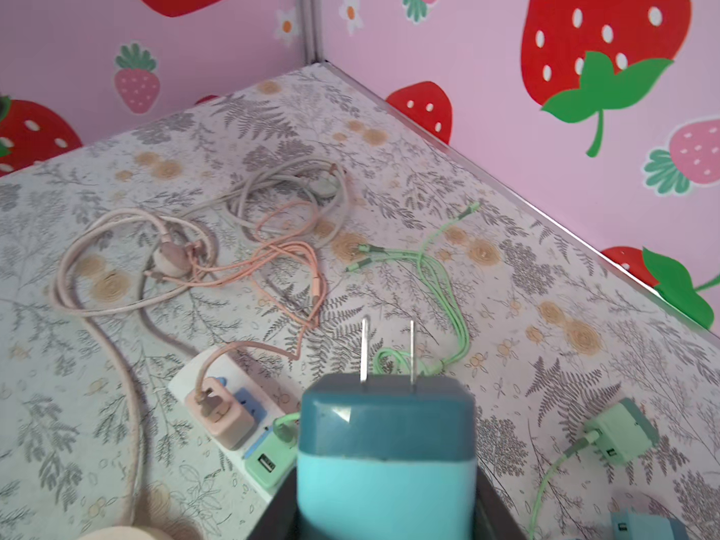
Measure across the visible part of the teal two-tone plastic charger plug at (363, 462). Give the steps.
Actual size ≈ 4.0 cm
Edges: (297, 460), (476, 467)
Size in the image = √((476 - 297)² + (467 - 460)²) = 179 px
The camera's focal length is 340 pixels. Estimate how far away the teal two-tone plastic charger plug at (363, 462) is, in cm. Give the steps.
Depth = focal length × actual size / size in the image = 340 × 4.0 / 179 = 7.6 cm
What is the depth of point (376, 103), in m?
0.62
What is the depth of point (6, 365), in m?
0.32
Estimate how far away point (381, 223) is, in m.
0.46
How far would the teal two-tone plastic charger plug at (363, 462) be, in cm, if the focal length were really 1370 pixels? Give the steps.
Depth = focal length × actual size / size in the image = 1370 × 4.0 / 179 = 30.6 cm
